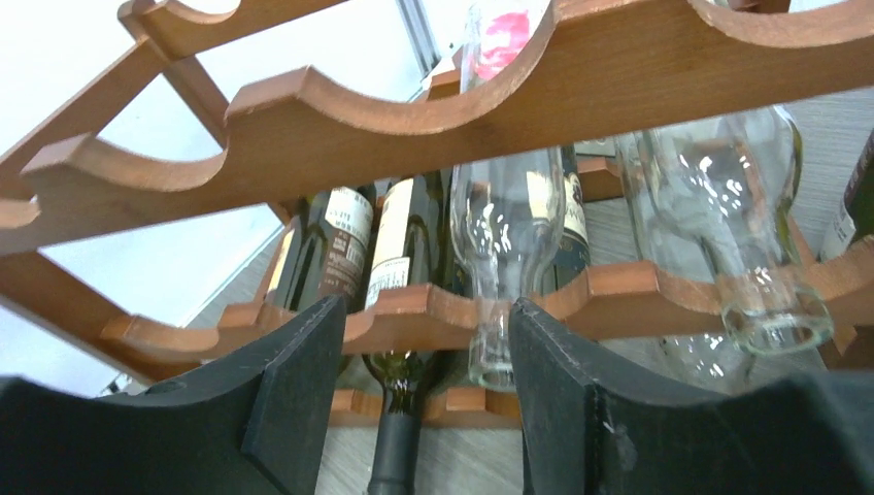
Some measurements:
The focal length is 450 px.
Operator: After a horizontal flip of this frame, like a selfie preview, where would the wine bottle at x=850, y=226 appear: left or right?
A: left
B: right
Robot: A
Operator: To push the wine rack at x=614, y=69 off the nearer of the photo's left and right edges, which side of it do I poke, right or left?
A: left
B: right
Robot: A
